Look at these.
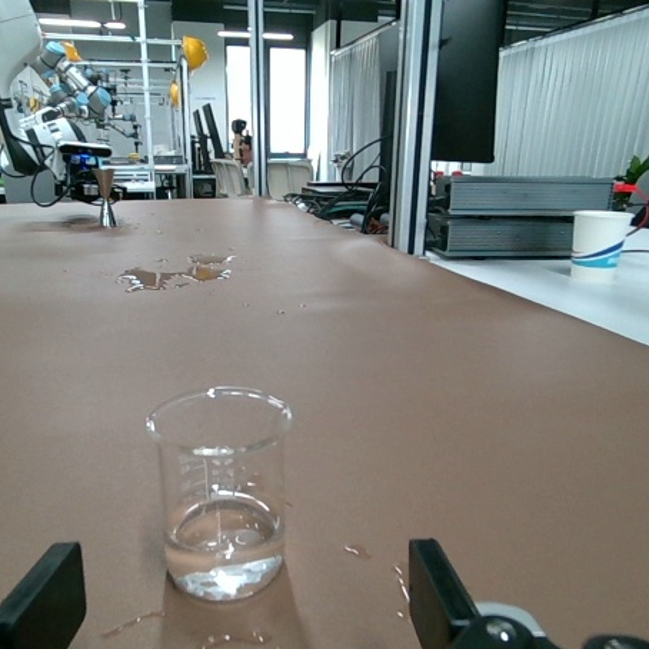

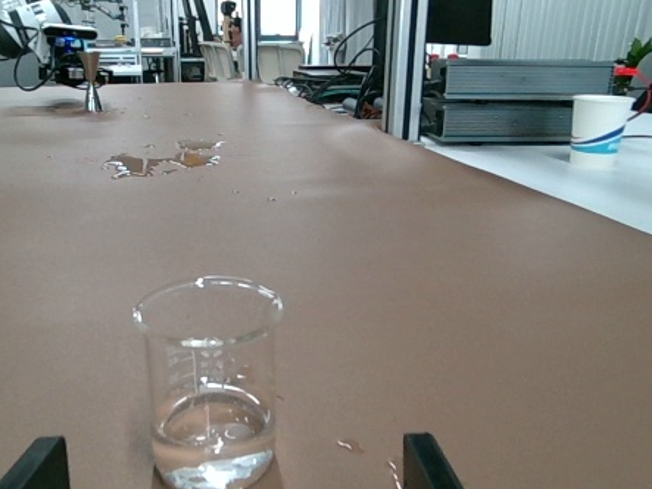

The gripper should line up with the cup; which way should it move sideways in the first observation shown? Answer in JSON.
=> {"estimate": "left"}
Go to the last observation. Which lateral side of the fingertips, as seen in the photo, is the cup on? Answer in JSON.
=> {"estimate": "left"}
